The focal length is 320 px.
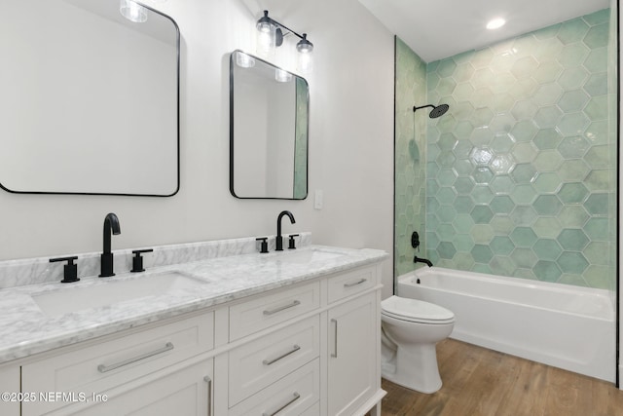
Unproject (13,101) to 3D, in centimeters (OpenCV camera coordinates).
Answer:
(-95, -34, 101)

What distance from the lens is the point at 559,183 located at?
2627mm

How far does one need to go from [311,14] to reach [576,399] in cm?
283

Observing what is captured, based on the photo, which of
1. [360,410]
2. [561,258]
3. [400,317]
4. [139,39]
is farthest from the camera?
[561,258]

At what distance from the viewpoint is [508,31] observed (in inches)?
110

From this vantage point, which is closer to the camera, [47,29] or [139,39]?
[47,29]

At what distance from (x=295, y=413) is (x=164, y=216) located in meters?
0.93

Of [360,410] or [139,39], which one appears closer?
[139,39]

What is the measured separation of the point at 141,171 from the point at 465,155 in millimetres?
2892

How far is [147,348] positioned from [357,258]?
0.98m

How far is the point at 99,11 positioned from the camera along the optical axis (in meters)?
1.19

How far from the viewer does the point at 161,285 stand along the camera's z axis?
119cm

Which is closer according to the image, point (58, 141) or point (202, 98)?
point (58, 141)

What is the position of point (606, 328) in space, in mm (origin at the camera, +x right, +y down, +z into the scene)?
(1932, 789, 2074)

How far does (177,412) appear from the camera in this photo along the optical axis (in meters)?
0.82

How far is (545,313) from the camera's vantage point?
7.55 ft

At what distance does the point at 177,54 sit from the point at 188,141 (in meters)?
0.37

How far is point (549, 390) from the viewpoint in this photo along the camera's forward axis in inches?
77.5

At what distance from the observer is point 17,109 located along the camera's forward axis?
1017 mm

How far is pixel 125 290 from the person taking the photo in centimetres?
109

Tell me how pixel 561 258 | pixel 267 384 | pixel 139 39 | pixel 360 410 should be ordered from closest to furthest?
pixel 267 384 → pixel 139 39 → pixel 360 410 → pixel 561 258

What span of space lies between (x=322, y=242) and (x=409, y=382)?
3.44 ft

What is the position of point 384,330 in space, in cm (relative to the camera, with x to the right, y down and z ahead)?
(52, 86, 223)
